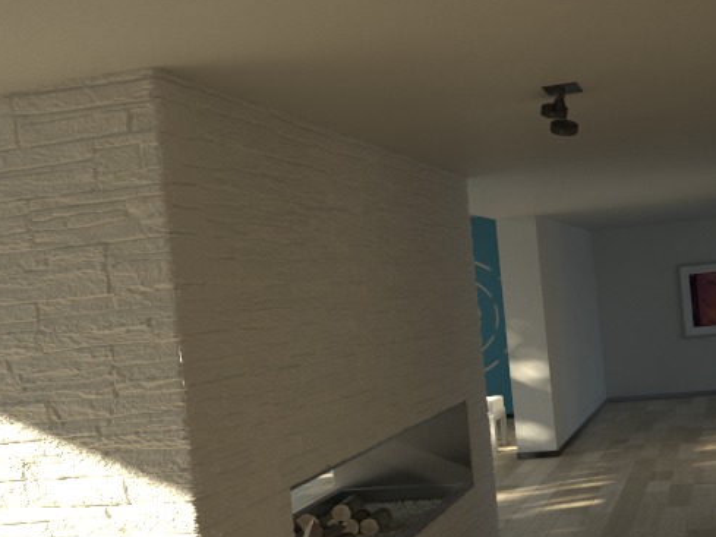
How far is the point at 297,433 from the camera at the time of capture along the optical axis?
367 centimetres

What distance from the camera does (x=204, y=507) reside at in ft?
9.79

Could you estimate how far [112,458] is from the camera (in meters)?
3.01

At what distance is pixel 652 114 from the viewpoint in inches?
188

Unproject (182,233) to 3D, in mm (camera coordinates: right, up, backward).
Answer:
(-414, 82, -3061)

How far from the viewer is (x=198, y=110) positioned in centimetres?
324

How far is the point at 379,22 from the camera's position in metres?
2.76

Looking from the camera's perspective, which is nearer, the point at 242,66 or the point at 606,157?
the point at 242,66

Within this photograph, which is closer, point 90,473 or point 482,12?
point 482,12

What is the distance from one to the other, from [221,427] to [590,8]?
4.27ft

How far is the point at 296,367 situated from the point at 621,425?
9065 mm

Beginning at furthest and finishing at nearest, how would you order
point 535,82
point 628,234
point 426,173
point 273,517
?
1. point 628,234
2. point 426,173
3. point 535,82
4. point 273,517

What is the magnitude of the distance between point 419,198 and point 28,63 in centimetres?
284

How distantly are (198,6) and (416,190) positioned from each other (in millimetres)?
3047

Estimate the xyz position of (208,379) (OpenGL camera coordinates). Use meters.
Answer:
(-0.36, -0.27, -3.10)

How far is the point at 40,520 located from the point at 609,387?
12.3 metres

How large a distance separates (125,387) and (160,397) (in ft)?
0.30

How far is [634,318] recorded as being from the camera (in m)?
14.7

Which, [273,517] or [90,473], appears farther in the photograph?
[273,517]

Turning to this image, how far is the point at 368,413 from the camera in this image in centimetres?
440

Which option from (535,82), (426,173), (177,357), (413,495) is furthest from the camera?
(413,495)

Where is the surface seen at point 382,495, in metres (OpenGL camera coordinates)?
(0.12, -1.08, -6.13)

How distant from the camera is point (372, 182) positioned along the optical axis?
4.82 metres
